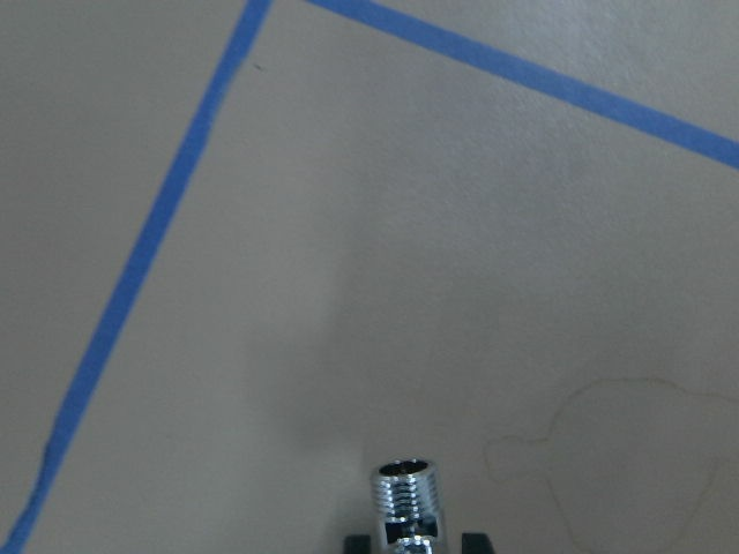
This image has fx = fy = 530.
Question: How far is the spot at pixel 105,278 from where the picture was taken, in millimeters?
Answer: 218 mm

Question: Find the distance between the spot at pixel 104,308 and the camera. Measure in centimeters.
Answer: 21.7 cm

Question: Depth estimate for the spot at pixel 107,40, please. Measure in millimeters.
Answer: 226 mm

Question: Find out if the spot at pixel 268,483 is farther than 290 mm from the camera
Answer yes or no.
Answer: no

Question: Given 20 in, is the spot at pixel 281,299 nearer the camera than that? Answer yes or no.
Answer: yes

